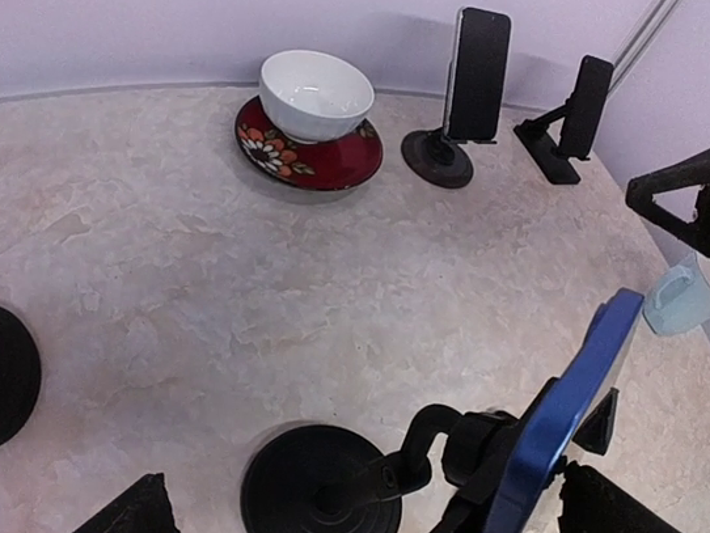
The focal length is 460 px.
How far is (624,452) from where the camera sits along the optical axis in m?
0.39

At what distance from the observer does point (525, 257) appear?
0.50m

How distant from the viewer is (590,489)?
0.08 m

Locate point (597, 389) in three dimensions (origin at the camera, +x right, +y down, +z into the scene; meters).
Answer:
(0.050, 0.025, 0.083)

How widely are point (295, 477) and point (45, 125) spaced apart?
42.1cm

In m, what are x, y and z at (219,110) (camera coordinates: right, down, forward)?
(-0.150, -0.173, 0.479)

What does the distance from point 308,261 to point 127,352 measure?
17.3cm

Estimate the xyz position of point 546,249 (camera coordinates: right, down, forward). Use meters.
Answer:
(0.229, -0.021, 0.520)

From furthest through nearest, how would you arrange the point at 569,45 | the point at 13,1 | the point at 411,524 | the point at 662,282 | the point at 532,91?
the point at 532,91, the point at 569,45, the point at 662,282, the point at 13,1, the point at 411,524

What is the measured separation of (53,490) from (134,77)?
0.45 metres

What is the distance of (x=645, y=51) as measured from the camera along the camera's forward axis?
2.140 feet

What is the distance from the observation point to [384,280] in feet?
1.38

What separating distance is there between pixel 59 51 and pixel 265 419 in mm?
451

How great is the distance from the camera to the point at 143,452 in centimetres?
27.5

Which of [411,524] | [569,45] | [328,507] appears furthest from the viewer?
[569,45]

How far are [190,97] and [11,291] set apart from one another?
29.0 cm

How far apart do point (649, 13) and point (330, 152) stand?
62.7 centimetres

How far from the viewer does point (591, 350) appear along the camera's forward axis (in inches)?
3.62

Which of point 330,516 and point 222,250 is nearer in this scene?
point 330,516

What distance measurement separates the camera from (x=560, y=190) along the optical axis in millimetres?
606

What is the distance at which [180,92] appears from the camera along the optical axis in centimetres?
47.9

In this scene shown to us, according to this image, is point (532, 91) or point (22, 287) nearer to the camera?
point (22, 287)

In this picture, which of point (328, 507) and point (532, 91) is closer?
point (328, 507)
